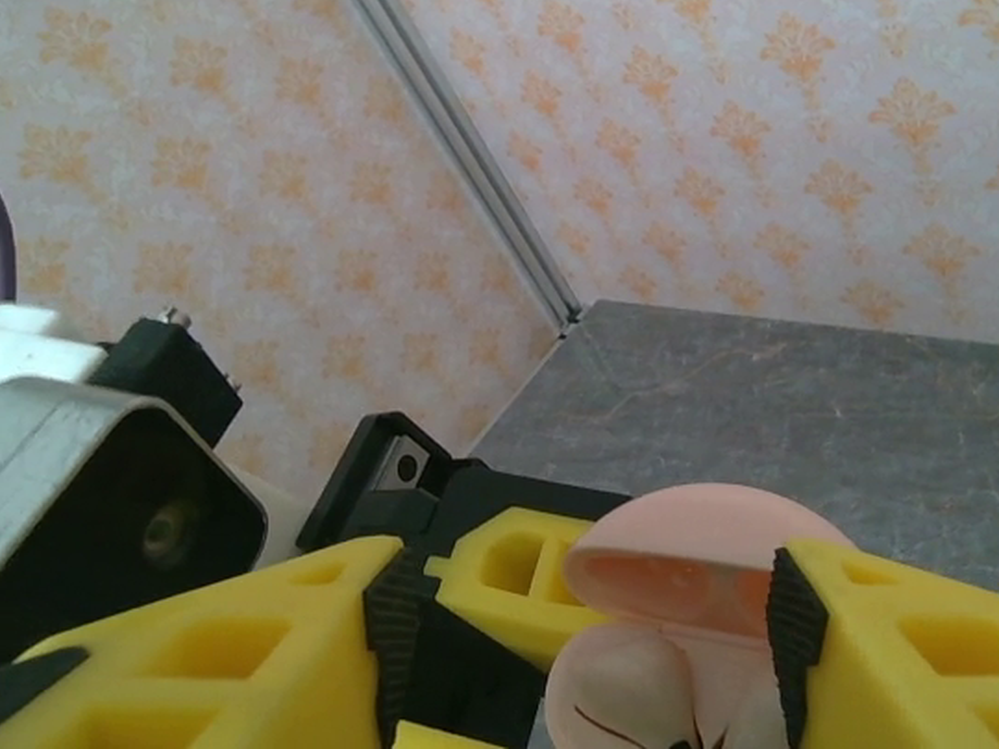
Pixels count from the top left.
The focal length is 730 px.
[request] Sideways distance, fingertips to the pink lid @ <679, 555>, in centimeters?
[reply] right by 1.2
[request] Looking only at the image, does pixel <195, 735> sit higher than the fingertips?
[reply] no
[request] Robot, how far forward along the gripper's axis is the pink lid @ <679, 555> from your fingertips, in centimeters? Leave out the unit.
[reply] 0.5
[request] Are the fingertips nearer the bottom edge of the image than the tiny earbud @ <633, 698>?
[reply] no
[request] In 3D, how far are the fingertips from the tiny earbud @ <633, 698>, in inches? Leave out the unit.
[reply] 1.0
